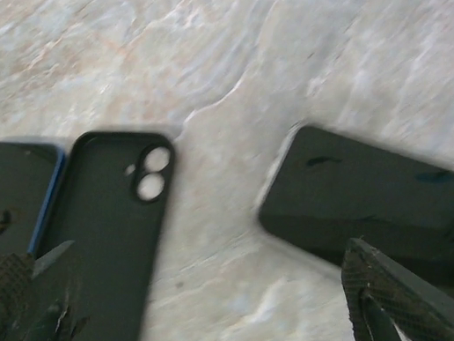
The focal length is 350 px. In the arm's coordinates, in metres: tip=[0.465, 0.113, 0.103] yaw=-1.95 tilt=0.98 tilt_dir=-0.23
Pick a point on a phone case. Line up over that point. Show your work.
Phone case: pixel (99, 211)
Spot straight below the gripper: (252, 288)
Error right in the image ≈ -0.090 m
Error up in the image ≈ 0.044 m
Image right, in the arm's axes = (cos(yaw), sin(yaw)) = (cos(-1.95), sin(-1.95)) = (-0.370, -0.929)
Image up, in the arm's axes = (-sin(yaw), cos(yaw)) = (0.929, -0.370)
Move = error right · image right + error up · image up = -0.090 · (-0.370, -0.929) + 0.044 · (0.929, -0.370) = (0.074, 0.067) m
Target = tip + move = (0.465, 0.113) + (0.074, 0.067) = (0.539, 0.180) m
Length of the move = √(0.074² + 0.067²) = 0.100 m
Lined up to begin with (within 0.02 m)? 0.100 ≥ 0.02, so no
